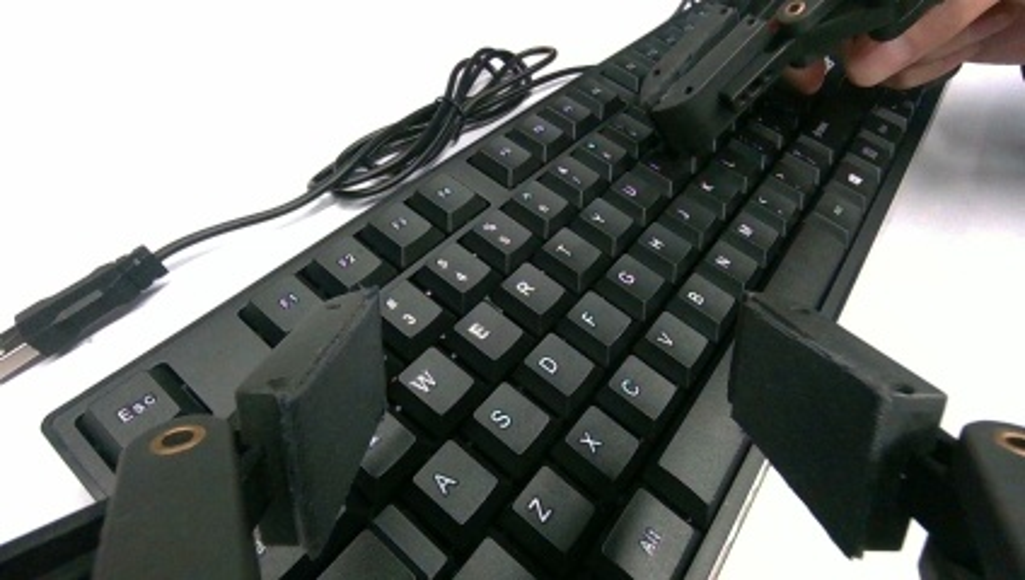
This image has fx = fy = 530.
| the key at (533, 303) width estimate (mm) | 16 |
